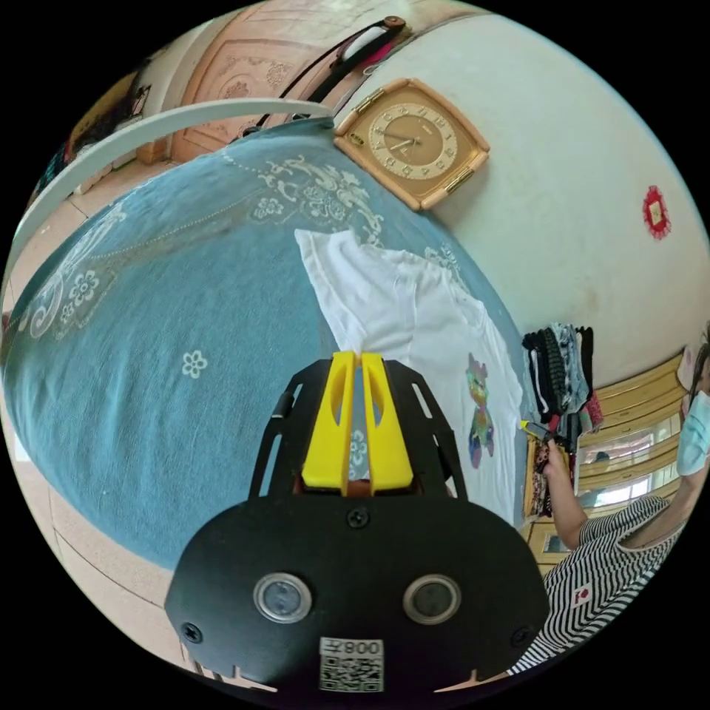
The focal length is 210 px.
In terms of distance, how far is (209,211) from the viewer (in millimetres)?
192

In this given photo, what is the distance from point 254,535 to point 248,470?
0.149 metres

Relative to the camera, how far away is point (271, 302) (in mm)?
222

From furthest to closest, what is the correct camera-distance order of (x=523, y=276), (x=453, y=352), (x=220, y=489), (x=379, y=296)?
(x=523, y=276)
(x=453, y=352)
(x=379, y=296)
(x=220, y=489)

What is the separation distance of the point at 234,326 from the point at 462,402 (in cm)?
41.9

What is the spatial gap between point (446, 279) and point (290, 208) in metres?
0.411

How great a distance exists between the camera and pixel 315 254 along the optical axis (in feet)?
0.891

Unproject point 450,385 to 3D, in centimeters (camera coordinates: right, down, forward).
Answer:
(18.2, 4.8, 38.1)

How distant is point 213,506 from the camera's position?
0.426 ft

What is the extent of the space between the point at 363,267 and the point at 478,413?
40.1cm

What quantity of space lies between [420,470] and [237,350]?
192 millimetres

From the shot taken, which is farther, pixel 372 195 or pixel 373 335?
pixel 372 195

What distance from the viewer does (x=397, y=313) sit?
0.336 metres

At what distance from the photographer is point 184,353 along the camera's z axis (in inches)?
6.07

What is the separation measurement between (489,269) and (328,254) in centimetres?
86.8

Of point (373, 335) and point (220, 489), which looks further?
point (373, 335)

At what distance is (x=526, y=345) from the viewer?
938 millimetres

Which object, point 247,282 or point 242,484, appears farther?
point 247,282

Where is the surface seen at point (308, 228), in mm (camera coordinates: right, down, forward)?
(-77, -208, 284)

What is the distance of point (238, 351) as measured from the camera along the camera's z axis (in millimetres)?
187

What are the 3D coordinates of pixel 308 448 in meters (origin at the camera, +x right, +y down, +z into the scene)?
(-0.017, 0.031, 0.069)

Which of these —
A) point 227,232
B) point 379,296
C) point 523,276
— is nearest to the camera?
point 227,232

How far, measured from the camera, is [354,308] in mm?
285
